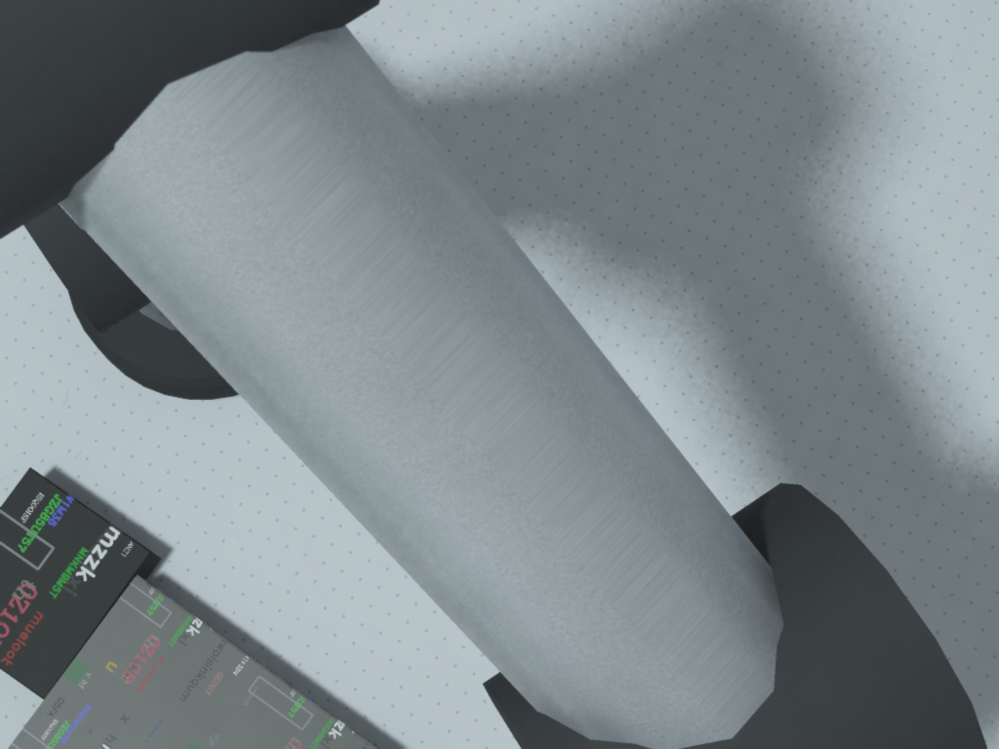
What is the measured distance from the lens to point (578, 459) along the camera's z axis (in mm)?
460

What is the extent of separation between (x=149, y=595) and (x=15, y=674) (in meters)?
0.070

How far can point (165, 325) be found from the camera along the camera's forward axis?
91.7 centimetres

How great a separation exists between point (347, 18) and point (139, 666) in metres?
0.536

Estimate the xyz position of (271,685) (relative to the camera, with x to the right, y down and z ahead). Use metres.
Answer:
(-0.103, 0.140, 0.892)

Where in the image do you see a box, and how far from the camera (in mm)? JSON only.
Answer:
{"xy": [58, 578], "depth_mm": 905}

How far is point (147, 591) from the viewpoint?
2.954 ft

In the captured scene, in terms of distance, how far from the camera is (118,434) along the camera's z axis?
37.29 inches

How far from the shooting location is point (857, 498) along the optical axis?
37.05 inches

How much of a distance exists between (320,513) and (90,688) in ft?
0.438

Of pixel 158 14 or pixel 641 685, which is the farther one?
pixel 641 685

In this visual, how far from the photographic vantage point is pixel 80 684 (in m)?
0.892

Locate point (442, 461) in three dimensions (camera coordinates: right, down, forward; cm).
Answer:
(-1.3, 2.0, 44.7)

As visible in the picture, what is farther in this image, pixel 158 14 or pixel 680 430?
pixel 680 430

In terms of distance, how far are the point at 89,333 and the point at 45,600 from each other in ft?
0.411

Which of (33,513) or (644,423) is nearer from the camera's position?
(644,423)

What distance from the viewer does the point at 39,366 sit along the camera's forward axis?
95.4 centimetres

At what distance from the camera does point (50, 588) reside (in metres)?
0.904
